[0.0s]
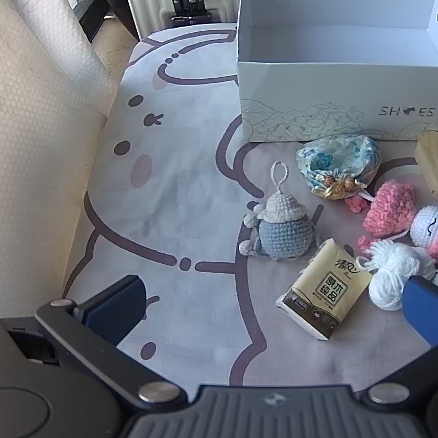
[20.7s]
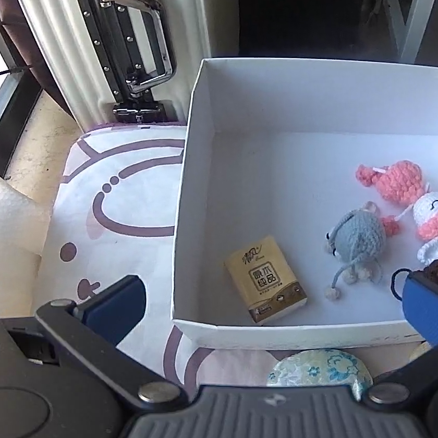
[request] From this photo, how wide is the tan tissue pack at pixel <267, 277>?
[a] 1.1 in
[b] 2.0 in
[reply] [b]
